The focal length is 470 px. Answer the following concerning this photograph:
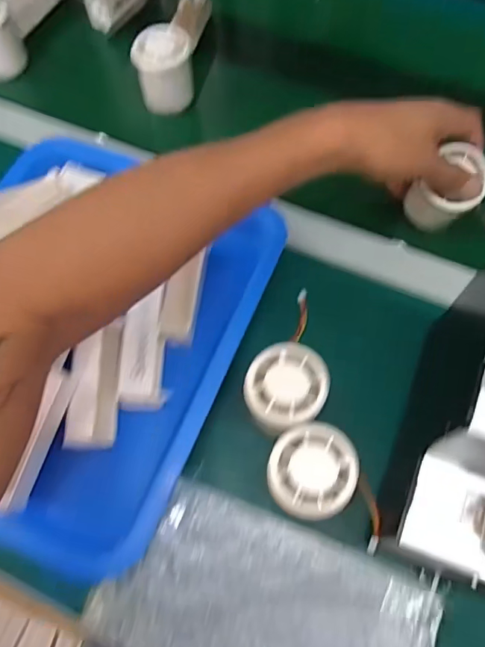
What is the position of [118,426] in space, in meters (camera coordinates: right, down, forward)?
(-0.096, 0.080, 0.360)

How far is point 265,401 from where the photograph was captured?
1.062 feet

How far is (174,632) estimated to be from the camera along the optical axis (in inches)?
11.98

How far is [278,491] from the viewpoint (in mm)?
296

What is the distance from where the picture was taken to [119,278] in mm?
277

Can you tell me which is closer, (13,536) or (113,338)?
(13,536)

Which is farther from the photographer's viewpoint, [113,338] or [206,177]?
[113,338]

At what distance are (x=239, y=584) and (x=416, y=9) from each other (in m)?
1.05

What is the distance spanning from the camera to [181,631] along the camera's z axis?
0.30m

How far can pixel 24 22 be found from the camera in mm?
581

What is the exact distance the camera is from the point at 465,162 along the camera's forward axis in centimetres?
41.7

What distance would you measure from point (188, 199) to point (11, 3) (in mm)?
459

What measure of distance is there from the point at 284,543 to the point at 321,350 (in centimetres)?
17.6

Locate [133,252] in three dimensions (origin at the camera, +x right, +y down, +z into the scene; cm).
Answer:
(-6.3, -4.0, 28.0)

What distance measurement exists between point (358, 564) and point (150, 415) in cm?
19.0

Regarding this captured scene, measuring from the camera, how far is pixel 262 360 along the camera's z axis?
1.101 ft

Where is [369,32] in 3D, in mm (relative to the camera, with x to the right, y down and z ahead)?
(262, -591, 1029)

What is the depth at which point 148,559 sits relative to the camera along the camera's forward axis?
0.32m

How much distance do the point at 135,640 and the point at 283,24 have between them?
3.935 feet

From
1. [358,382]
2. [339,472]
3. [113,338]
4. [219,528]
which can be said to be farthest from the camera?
[358,382]

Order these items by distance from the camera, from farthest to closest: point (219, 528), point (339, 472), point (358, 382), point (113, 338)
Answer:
point (358, 382) → point (113, 338) → point (219, 528) → point (339, 472)

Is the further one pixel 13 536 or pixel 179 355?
pixel 179 355

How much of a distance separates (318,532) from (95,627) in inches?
6.64
